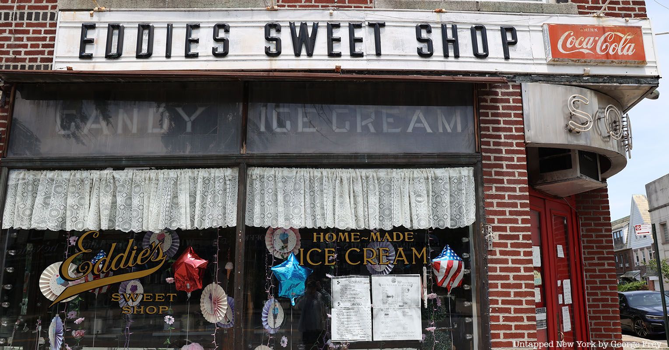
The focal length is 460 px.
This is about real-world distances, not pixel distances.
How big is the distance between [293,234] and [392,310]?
134 cm

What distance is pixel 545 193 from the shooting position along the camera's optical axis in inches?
259

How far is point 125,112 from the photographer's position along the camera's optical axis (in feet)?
17.1

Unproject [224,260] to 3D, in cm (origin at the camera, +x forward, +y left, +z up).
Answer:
(505, 120, -93)

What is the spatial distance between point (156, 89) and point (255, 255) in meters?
2.19

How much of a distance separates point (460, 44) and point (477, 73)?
1.29 ft

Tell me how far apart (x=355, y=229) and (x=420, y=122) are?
1.40 m

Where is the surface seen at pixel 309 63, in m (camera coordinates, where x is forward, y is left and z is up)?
(5.22, 0.29, 1.26)

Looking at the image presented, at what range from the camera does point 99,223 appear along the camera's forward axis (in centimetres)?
504

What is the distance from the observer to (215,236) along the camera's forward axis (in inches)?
200

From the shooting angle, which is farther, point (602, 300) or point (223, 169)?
point (602, 300)

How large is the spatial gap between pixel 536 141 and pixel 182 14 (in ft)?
14.0

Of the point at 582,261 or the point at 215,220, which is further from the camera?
the point at 582,261

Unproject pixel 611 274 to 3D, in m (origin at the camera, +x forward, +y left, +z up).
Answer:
(6.80, -4.06, -1.47)

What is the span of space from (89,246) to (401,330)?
358cm

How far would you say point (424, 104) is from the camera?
17.3 feet

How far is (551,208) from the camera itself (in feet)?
21.8

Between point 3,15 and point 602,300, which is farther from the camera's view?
point 602,300

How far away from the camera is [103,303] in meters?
5.12

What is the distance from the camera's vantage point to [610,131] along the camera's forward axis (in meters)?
5.52

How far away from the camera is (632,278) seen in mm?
40688
